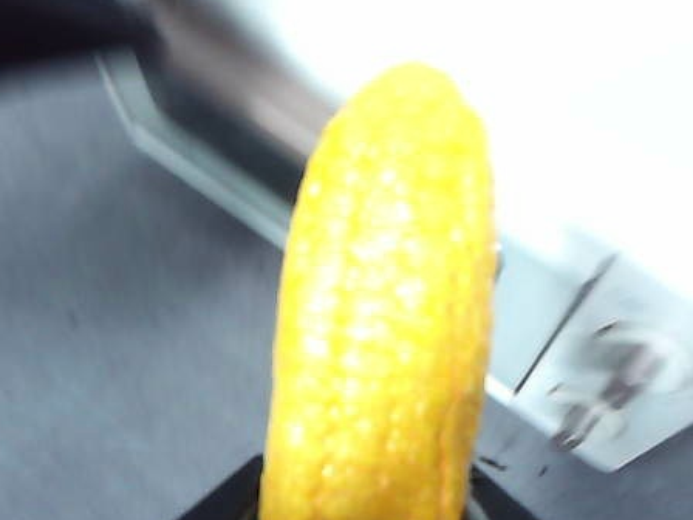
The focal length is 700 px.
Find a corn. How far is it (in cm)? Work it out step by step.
Pixel: (378, 372)
Edge pixels: (272, 381), (482, 401)
Size in the image = sqrt((482 - 272)**2 + (401 - 381)**2) = 211 px
True size ~ 3.0 cm
Depth = focal length * true size / size in the image = 700 * 3.0 / 211 = 10.0 cm
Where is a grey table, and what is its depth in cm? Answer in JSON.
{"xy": [39, 342], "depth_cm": 43.3}
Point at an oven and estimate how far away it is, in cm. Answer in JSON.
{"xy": [625, 155], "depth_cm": 24.2}
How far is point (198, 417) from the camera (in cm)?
41.6
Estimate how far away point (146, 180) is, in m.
0.48
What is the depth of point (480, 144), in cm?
10.2
